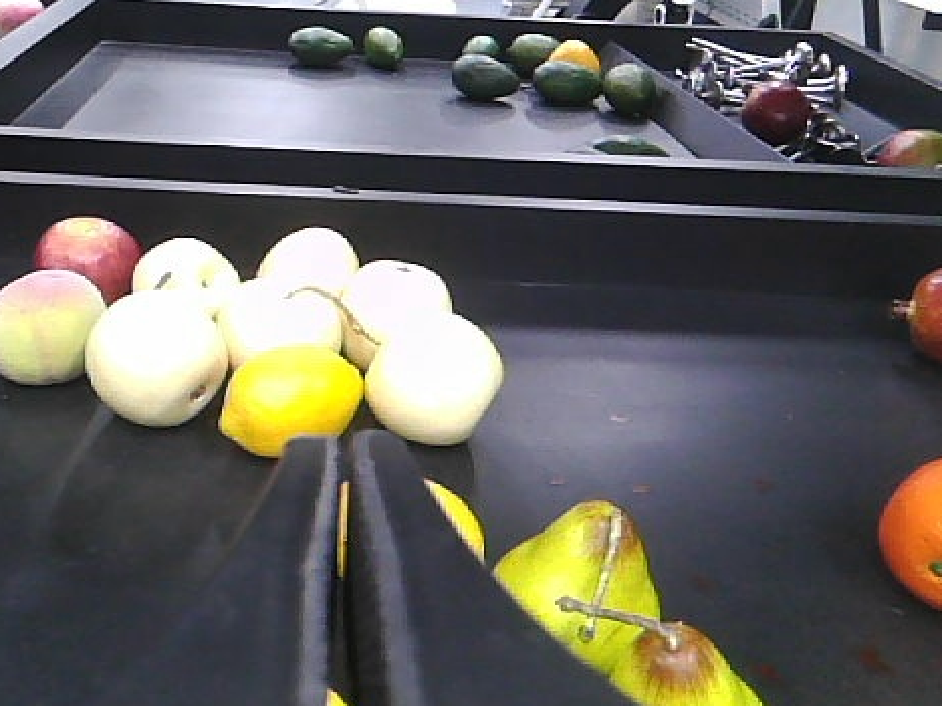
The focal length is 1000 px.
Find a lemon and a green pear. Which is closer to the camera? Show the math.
Lemon: at (295, 390), depth ≈ 57.6 cm
Green pear: at (587, 557), depth ≈ 41.7 cm
Depths: 41.7 < 57.6
Closer: green pear
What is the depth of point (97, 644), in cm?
46.2
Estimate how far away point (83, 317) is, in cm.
65.2
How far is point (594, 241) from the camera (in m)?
0.829
